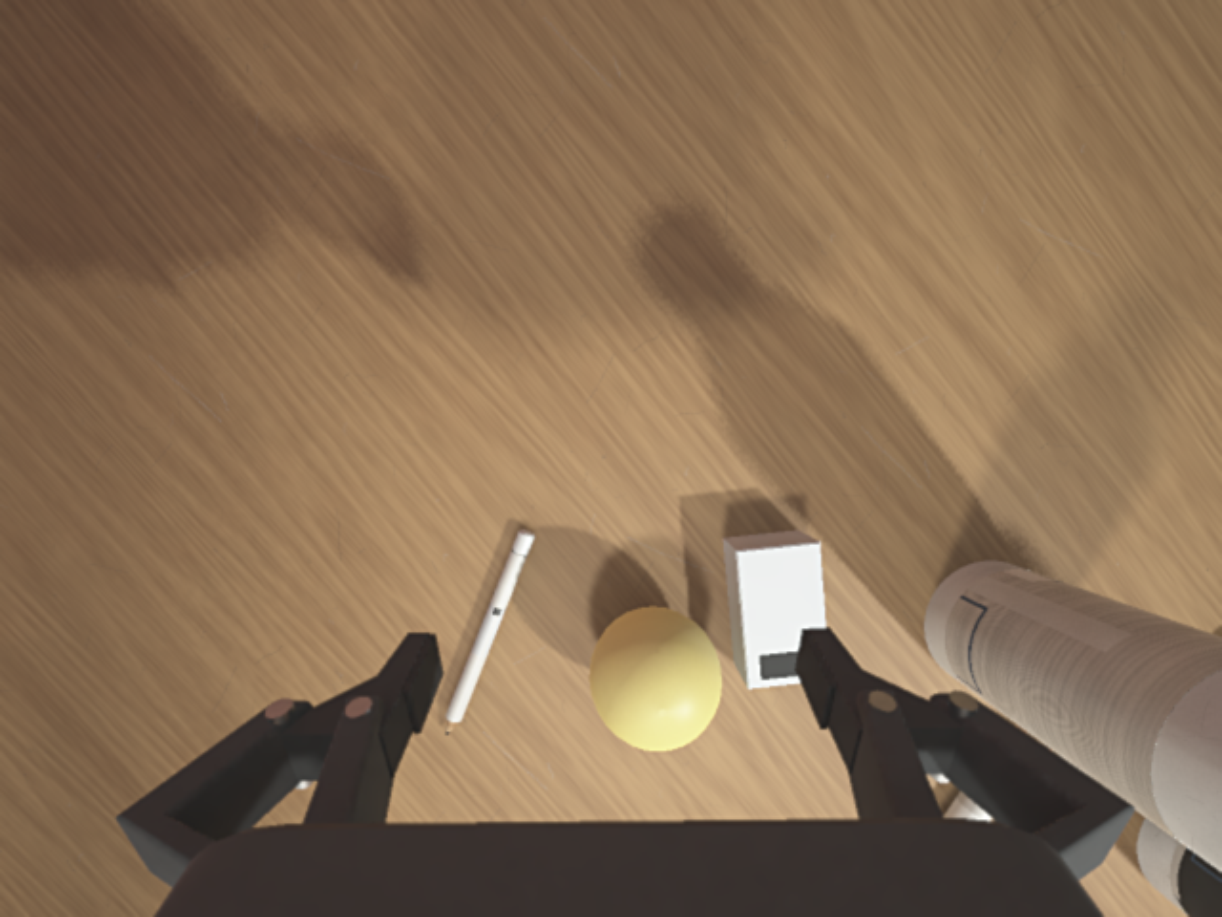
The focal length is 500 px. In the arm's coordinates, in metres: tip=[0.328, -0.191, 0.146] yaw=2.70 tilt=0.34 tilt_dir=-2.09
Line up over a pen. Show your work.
Pen: pixel (489, 627)
Spot straight below the gripper: (609, 534)
Offset right in the image ≈ -0.058 m
Offset up in the image ≈ -0.042 m
Image right, in the arm's axes = (cos(yaw), sin(yaw)) = (cos(2.70), sin(2.70)) = (-0.904, 0.427)
Image up, in the arm's axes = (-sin(yaw), cos(yaw)) = (-0.427, -0.904)
Move = offset right × image right + offset up × image up = -0.058 × (-0.904, 0.427) + (-0.042) × (-0.427, -0.904) = (0.070, 0.013) m
New position = tip + move = (0.328, -0.191) + (0.070, 0.013) = (0.398, -0.178) m
Distance to move = √(0.070² + 0.013²) = 0.071 m
Lined up before the move (within 0.02 m)? 0.071 ≥ 0.02, so no
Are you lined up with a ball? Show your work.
Ball: pixel (655, 679)
Spot straight below the gripper: (609, 534)
Offset right in the image ≈ 0.016 m
Offset up in the image ≈ -0.043 m
Image right, in the arm's axes = (cos(yaw), sin(yaw)) = (cos(2.70), sin(2.70)) = (-0.904, 0.427)
Image up, in the arm's axes = (-sin(yaw), cos(yaw)) = (-0.427, -0.904)
Move = offset right × image right + offset up × image up = 0.016 × (-0.904, 0.427) + (-0.043) × (-0.427, -0.904) = (0.004, 0.046) m
New position = tip + move = (0.328, -0.191) + (0.004, 0.046) = (0.332, -0.145) m
Distance to move = √(0.004² + 0.046²) = 0.046 m
Lined up (within 0.02 m)? 0.046 ≥ 0.02, so no
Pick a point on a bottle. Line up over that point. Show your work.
Bottle: pixel (1095, 688)
Spot straight below the gripper: (609, 534)
Offset right in the image ≈ 0.157 m
Offset up in the image ≈ -0.035 m
Image right, in the arm's axes = (cos(yaw), sin(yaw)) = (cos(2.70), sin(2.70)) = (-0.904, 0.427)
Image up, in the arm's axes = (-sin(yaw), cos(yaw)) = (-0.427, -0.904)
Move = offset right × image right + offset up × image up = 0.157 × (-0.904, 0.427) + (-0.035) × (-0.427, -0.904) = (-0.127, 0.099) m
New position = tip + move = (0.328, -0.191) + (-0.127, 0.099) = (0.201, -0.092) m
Distance to move = √((-0.127)² + 0.099²) = 0.161 m
Lined up before the move (within 0.02 m)? 0.161 ≥ 0.02, so no
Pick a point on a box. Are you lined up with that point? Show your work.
Box: pixel (772, 602)
Spot straight below the gripper: (609, 534)
Offset right in the image ≈ 0.070 m
Offset up in the image ≈ -0.026 m
Image right, in the arm's axes = (cos(yaw), sin(yaw)) = (cos(2.70), sin(2.70)) = (-0.904, 0.427)
Image up, in the arm's axes = (-sin(yaw), cos(yaw)) = (-0.427, -0.904)
Move = offset right × image right + offset up × image up = 0.070 × (-0.904, 0.427) + (-0.026) × (-0.427, -0.904) = (-0.052, 0.053) m
New position = tip + move = (0.328, -0.191) + (-0.052, 0.053) = (0.276, -0.138) m
Distance to move = √((-0.052)² + 0.053²) = 0.074 m
Lined up (within 0.02 m)? 0.074 ≥ 0.02, so no
